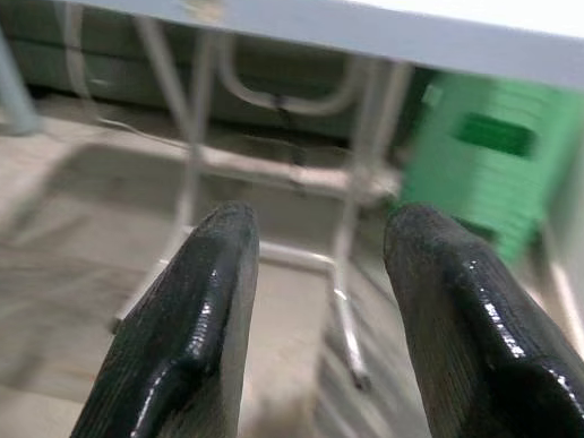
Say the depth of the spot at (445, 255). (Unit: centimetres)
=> About 7.3 cm.
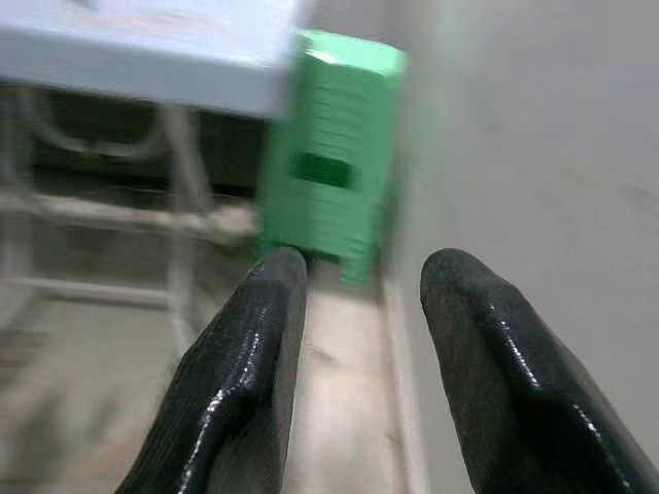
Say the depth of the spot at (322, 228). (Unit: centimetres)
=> About 109.0 cm.
